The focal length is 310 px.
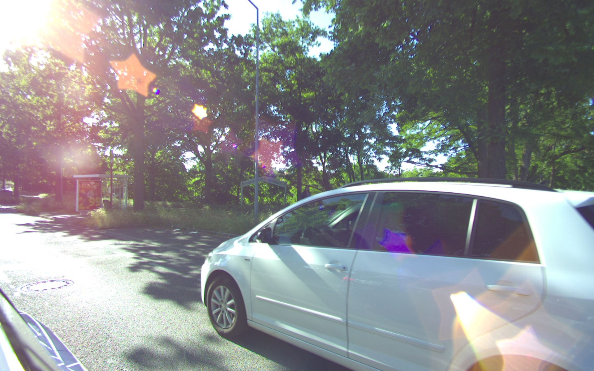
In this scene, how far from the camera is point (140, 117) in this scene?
14.7 meters

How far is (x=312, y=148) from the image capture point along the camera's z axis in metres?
15.3

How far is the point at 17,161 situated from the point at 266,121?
31826 mm

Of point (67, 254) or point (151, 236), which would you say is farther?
point (151, 236)

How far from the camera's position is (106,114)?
81.8ft

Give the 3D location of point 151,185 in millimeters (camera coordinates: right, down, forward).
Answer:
(-14685, 146, 32100)

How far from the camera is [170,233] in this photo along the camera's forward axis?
11.4 metres

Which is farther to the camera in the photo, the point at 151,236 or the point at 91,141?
the point at 91,141

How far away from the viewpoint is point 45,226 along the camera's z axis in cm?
1440

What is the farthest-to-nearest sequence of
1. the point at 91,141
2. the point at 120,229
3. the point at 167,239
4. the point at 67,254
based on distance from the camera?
the point at 91,141 → the point at 120,229 → the point at 167,239 → the point at 67,254

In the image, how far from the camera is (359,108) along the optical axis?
5.43m

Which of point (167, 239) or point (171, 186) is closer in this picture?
point (167, 239)

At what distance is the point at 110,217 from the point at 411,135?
22228 mm

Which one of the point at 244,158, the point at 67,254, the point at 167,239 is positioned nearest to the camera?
the point at 67,254

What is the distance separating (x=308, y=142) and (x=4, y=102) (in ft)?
74.0

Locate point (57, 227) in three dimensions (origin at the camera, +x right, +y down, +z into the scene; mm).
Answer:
(-10507, 1859, 13799)

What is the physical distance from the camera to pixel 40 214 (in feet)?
67.8

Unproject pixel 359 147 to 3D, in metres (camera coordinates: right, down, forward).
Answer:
(3.40, -1.85, 15.70)

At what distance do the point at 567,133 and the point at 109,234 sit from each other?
103ft

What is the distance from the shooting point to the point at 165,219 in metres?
13.2

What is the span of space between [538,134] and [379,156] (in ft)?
45.4

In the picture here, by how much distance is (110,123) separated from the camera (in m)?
29.6

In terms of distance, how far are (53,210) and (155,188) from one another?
33.1ft
